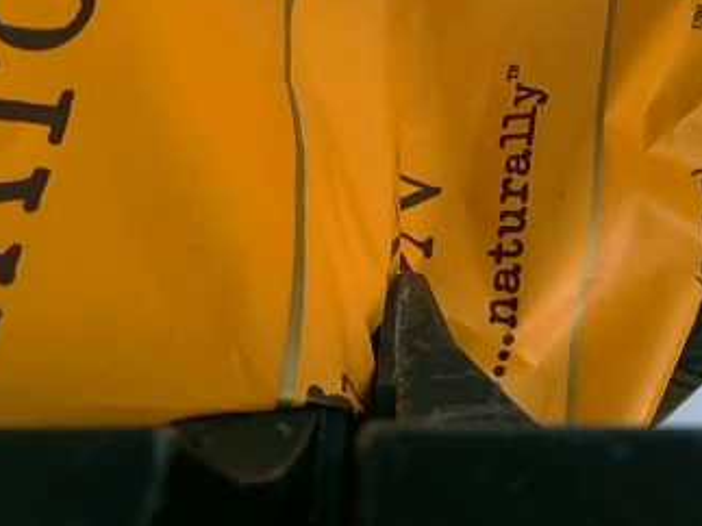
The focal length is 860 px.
### Quick check: how far is the spot at (629, 168) from the spot at (90, 290) (centimeters)? No need to be exact. Reply in plain English.
The spot at (629, 168) and the spot at (90, 290) sit about 11 cm from each other.

### What distance separates the spot at (253, 392) from the spot at (138, 77) (centimeters)? No need to be exact. Reply in plain English.
The spot at (138, 77) lies at a distance from the spot at (253, 392) of about 4 cm.

### Estimate how far the spot at (357, 105) lies from the spot at (372, 242) in the physical scene. Measure in centimeters. No need to be exact. Reply in plain English.
The spot at (357, 105) lies at a distance from the spot at (372, 242) of about 2 cm.

### Need to know the nearer one: the spot at (253, 392) or the spot at (372, 242). Reply in plain English.
In the comparison between the spot at (253, 392) and the spot at (372, 242), the closer to the camera is the spot at (253, 392).

### For the spot at (357, 105) and the spot at (90, 290), whose distance to the camera is larger? Reply in plain English.
In this photo, of the spot at (357, 105) and the spot at (90, 290), the more distant one is the spot at (357, 105).

### Guess how far the spot at (629, 168) is from the lens. Measure in centimeters. No need to be exact. Reply in plain English.
The spot at (629, 168) sits 16 cm from the camera.

### please estimate depth for the spot at (244, 387)
Measure in centimeters. No need to be exact. Reply in plain English.
The range from the camera to the spot at (244, 387) is 9 cm.

